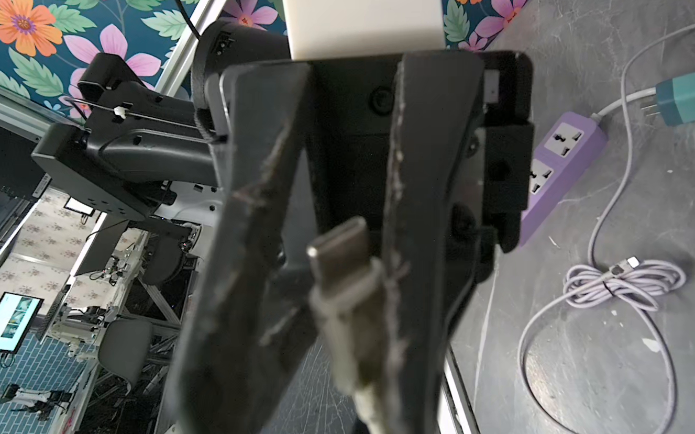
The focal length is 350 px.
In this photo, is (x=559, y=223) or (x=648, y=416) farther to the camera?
(x=559, y=223)

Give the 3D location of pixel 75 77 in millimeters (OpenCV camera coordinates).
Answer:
(-424, -208, 586)

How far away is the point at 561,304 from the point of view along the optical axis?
0.353 meters

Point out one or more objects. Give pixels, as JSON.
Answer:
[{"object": "plug", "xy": [338, 245]}]

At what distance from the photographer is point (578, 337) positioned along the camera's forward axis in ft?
1.080

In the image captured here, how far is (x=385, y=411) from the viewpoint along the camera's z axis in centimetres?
5.8

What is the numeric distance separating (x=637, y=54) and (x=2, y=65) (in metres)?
0.869

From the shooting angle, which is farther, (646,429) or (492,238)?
(646,429)

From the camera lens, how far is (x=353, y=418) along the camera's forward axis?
0.521 metres

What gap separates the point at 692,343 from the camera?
262 mm

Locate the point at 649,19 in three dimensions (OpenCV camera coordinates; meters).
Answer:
(0.358, -0.219, 0.374)

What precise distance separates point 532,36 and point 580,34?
82 millimetres

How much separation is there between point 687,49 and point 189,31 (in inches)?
25.46

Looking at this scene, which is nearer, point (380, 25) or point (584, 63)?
point (380, 25)

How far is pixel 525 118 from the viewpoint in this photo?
106 mm

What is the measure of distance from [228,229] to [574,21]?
584 millimetres

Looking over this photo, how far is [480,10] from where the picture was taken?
60.0 centimetres

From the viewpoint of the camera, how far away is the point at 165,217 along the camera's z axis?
0.346 metres
